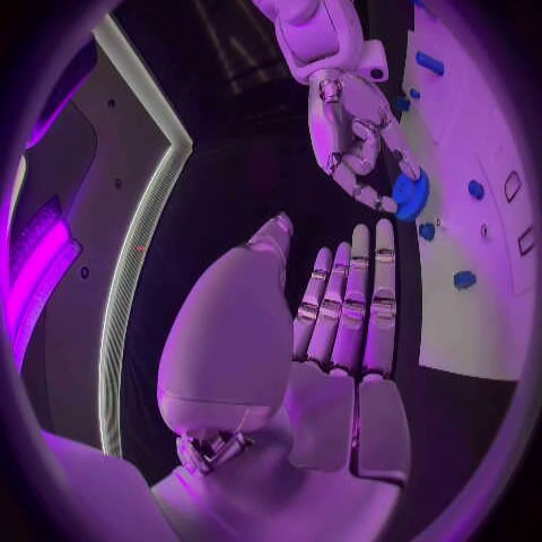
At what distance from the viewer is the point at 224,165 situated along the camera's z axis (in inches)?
39.16

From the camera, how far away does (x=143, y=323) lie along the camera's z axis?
0.746 meters

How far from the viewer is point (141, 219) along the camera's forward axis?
0.903 metres

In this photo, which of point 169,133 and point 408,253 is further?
point 169,133

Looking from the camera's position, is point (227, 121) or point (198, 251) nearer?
point (198, 251)

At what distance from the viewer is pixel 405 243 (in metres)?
0.249

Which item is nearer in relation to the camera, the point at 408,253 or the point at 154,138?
the point at 408,253

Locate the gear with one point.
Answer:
[409, 194]

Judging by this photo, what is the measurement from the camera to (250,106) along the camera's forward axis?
1054 millimetres

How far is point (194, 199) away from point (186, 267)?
44.2cm

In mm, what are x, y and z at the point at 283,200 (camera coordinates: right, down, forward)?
(51, -279, 723)

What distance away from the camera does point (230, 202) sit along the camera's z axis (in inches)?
33.01

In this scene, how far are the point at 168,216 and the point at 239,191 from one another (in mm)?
646

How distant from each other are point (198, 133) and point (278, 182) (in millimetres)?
1195

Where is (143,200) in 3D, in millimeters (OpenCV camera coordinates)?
(-1040, -452, 909)

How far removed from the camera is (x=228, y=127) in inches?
47.78

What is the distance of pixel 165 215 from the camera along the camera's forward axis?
40.48 inches

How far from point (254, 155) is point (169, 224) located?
2.420ft
